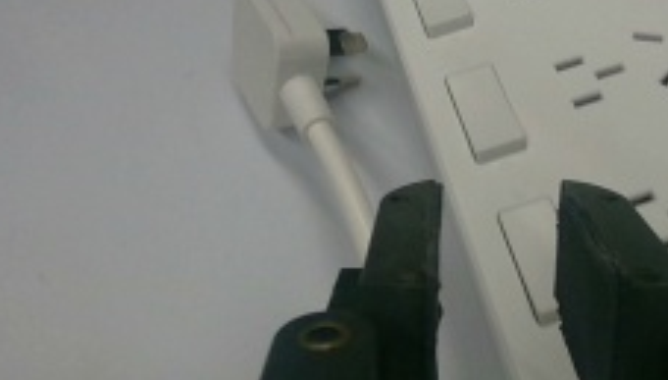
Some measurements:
The depth of the spot at (260, 228) is 200 millimetres.
Looking through the camera, the white power strip seen at (645, 66) is about 160 millimetres away.
The front-to-back separation from the spot at (313, 131) back to the spot at (86, 281) is 29 millimetres.
